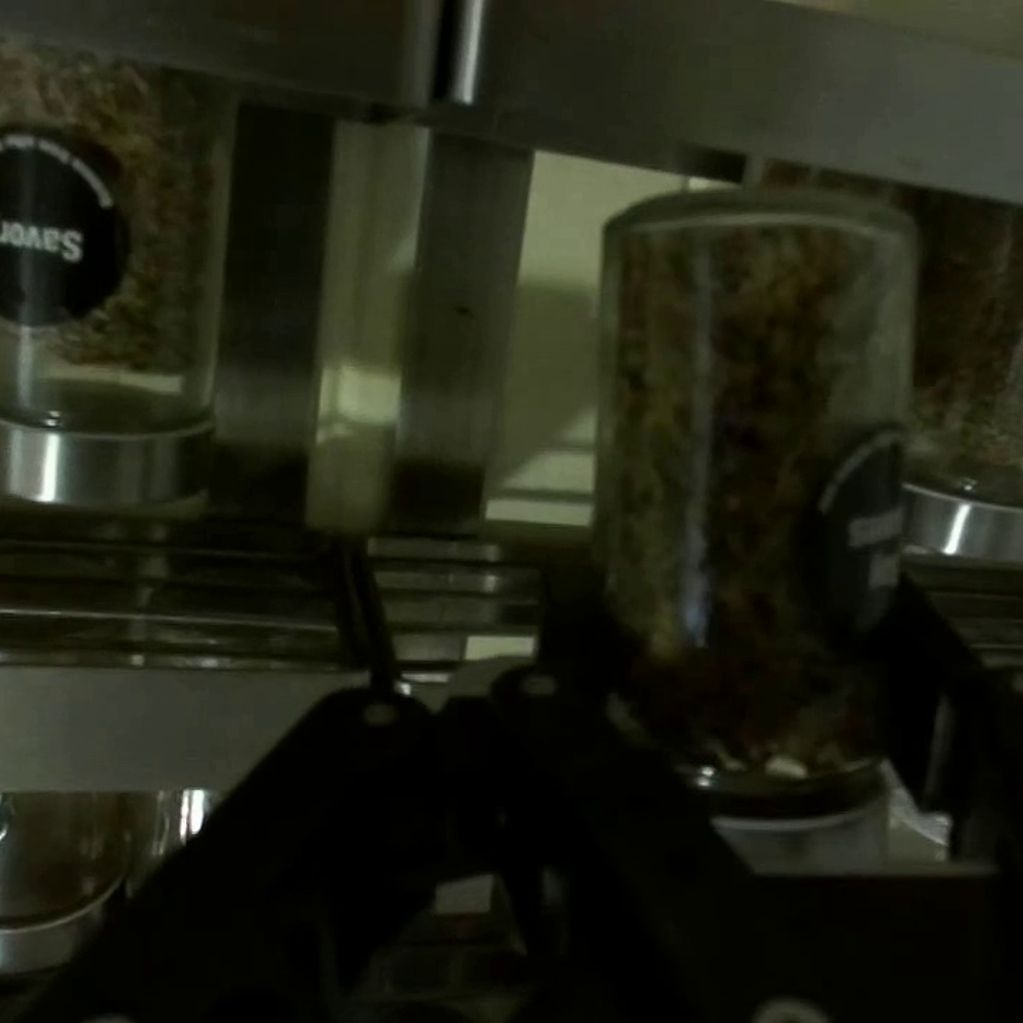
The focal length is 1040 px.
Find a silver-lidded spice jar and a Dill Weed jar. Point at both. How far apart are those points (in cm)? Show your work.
Silver-lidded spice jar: at (1022, 279), depth ≈ 22.6 cm
Dill Weed jar: at (758, 274), depth ≈ 13.3 cm
Difference across the image ≈ 8.0 cm
Depth difference = 22.6 − 13.3 = 9.3 cm
Distance = √(difference across the image² + depth difference²) = √(8.0² + 9.3²) = 12.3 cm
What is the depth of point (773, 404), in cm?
13.6
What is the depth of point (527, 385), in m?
0.276
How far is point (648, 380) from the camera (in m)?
0.142
